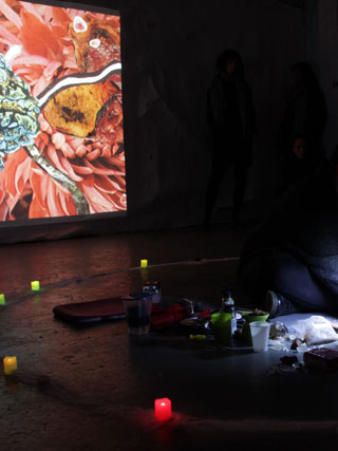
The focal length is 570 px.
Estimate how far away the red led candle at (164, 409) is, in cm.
165.2
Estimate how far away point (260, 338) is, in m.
2.275
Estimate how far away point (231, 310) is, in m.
2.602
